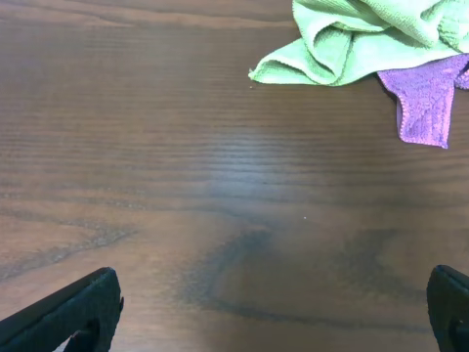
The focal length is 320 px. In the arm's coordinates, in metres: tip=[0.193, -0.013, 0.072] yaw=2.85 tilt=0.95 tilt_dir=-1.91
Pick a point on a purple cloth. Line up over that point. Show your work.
Purple cloth: pixel (426, 98)
Spot straight below the gripper: (258, 319)
Gap right in the picture ≈ 0.114 m
Gap up in the picture ≈ 0.144 m
Picture right, in the arm's axes = (cos(yaw), sin(yaw)) = (cos(2.85), sin(2.85)) = (-0.958, 0.287)
Picture up, in the arm's axes = (-sin(yaw), cos(yaw)) = (-0.287, -0.958)
Move = gap right × picture right + gap up × picture up = 0.114 × (-0.958, 0.287) + 0.144 × (-0.287, -0.958) = (-0.151, -0.105) m
New position = tip + move = (0.193, -0.013) + (-0.151, -0.105) = (0.042, -0.118) m
Distance to move = √((-0.151)² + (-0.105)²) = 0.184 m
Lined up before the move (within 0.02 m)? 0.184 ≥ 0.02, so no
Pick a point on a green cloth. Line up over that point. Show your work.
Green cloth: pixel (388, 28)
Spot straight below the gripper: (258, 319)
Gap right in the picture ≈ 0.095 m
Gap up in the picture ≈ 0.207 m
Picture right, in the arm's axes = (cos(yaw), sin(yaw)) = (cos(2.85), sin(2.85)) = (-0.958, 0.287)
Picture up, in the arm's axes = (-sin(yaw), cos(yaw)) = (-0.287, -0.958)
Move = gap right × picture right + gap up × picture up = 0.095 × (-0.958, 0.287) + 0.207 × (-0.287, -0.958) = (-0.150, -0.171) m
New position = tip + move = (0.193, -0.013) + (-0.150, -0.171) = (0.043, -0.184) m
Distance to move = √((-0.150)² + (-0.171)²) = 0.227 m
Lined up before the move (within 0.02 m)? 0.227 ≥ 0.02, so no
